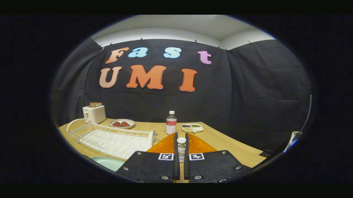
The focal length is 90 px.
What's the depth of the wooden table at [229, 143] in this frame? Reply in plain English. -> The wooden table at [229, 143] appears at a camera distance of 14.5 inches.
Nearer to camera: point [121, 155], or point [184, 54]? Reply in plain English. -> Looking at point [121, 155] and point [184, 54], what sits nearer the lens is point [121, 155].
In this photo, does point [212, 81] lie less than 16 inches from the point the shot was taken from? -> No
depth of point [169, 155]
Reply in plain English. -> The picture puts point [169, 155] at a depth of 2.7 inches.
